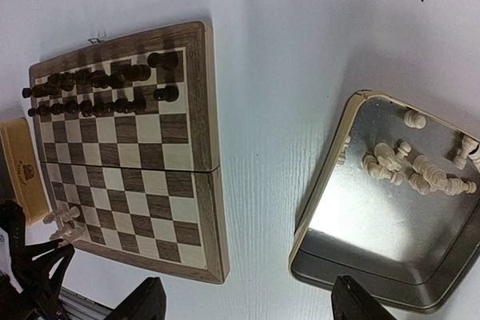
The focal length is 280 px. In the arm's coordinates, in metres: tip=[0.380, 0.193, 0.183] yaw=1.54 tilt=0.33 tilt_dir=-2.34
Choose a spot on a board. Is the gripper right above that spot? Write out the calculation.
Board: at (139, 174)
Going straight down, the gripper lands at: (295, 161)
Offset right in the image ≈ -0.164 m
Offset up in the image ≈ -0.015 m
Image right, in the arm's axes = (cos(yaw), sin(yaw)) = (cos(1.54), sin(1.54)) = (0.031, 1.000)
Image up, in the arm's axes = (-sin(yaw), cos(yaw)) = (-1.000, 0.031)
Move = offset right * image right + offset up * image up = -0.164 * (0.031, 1.000) + (-0.015) * (-1.000, 0.031) = (0.010, -0.164) m
New position = tip + move = (0.380, 0.193) + (0.010, -0.164) = (0.390, 0.029) m
Distance to move = sqrt(0.010^2 + (-0.164)^2) = 0.164 m
Lined up (within 0.02 m)? 0.164 >= 0.02, so no
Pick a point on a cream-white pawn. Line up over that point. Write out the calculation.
Cream-white pawn: at (413, 119)
Going straight down, the gripper lands at: (295, 161)
Offset right in the image ≈ 0.107 m
Offset up in the image ≈ 0.048 m
Image right, in the arm's axes = (cos(yaw), sin(yaw)) = (cos(1.54), sin(1.54)) = (0.031, 1.000)
Image up, in the arm's axes = (-sin(yaw), cos(yaw)) = (-1.000, 0.031)
Move = offset right * image right + offset up * image up = 0.107 * (0.031, 1.000) + 0.048 * (-1.000, 0.031) = (-0.045, 0.108) m
New position = tip + move = (0.380, 0.193) + (-0.045, 0.108) = (0.335, 0.301) m
Distance to move = sqrt((-0.045)^2 + 0.108^2) = 0.117 m
Lined up already (within 0.02 m)? 0.117 >= 0.02, so no
